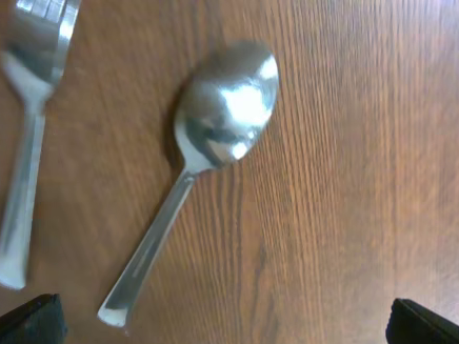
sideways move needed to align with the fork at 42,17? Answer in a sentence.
Measured sideways from the fingers, the position of the fork at 42,17 is 8.6 centimetres to the left.
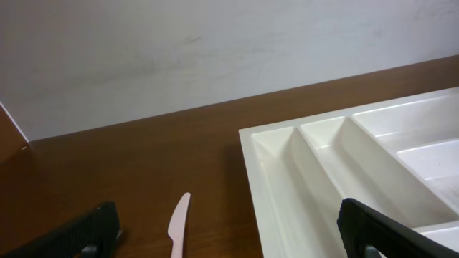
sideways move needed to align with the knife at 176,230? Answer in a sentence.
Measured sideways from the fingers, the position of the knife at 176,230 is 6.9 centimetres to the left.
